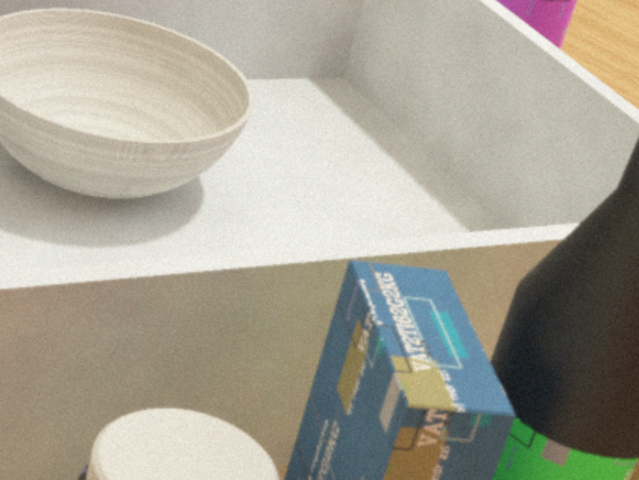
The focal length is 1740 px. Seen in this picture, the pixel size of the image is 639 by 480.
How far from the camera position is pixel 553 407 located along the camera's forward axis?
0.64 meters

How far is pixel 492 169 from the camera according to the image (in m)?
1.12

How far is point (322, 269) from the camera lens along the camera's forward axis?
78.7 centimetres

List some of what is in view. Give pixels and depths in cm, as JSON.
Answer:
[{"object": "bottle", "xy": [594, 391], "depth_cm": 63.4}]

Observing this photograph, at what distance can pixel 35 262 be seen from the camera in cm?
94.4

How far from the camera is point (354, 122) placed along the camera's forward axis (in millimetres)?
1199

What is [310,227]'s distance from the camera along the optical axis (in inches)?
41.53

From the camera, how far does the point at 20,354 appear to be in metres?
0.72
